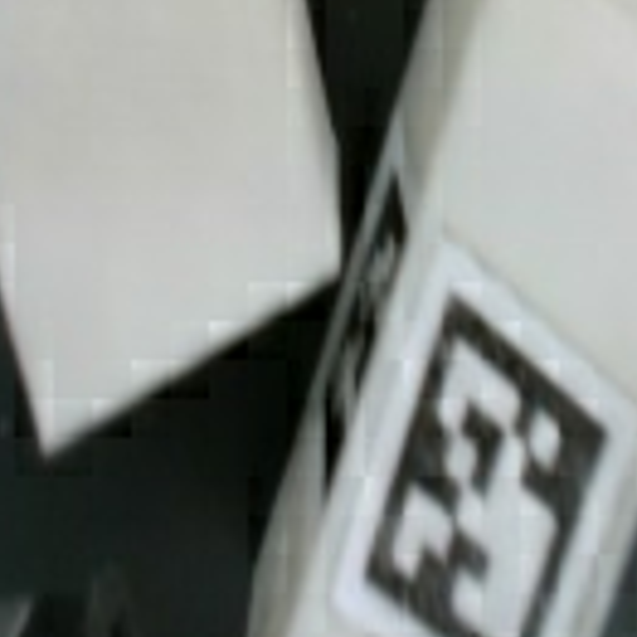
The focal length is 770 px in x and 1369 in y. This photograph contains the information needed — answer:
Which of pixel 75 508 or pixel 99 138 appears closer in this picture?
pixel 99 138

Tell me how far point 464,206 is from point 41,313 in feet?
0.135

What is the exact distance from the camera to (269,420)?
11.3 centimetres

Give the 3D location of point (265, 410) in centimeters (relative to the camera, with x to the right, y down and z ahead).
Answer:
(-0.8, 0.7, 11.3)

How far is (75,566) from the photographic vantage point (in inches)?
4.63

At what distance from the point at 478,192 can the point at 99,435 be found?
63 millimetres

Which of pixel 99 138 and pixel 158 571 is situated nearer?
pixel 99 138

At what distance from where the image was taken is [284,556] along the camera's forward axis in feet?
0.311

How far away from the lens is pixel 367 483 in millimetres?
79

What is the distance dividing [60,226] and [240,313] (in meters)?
0.017

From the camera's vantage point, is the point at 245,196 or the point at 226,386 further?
the point at 226,386

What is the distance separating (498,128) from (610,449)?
0.023m

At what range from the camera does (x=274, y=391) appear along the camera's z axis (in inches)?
4.42

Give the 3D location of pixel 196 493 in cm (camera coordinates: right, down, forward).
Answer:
(-1.7, 1.4, 11.5)

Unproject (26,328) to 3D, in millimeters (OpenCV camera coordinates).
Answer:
(-28, 0, 79)

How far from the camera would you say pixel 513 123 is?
0.238ft

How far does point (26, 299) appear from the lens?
78 millimetres

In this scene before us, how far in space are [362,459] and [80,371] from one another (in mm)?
28

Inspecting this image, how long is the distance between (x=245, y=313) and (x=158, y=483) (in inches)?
1.67

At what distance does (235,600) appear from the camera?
0.118 metres

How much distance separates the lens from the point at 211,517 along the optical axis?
4.57 inches
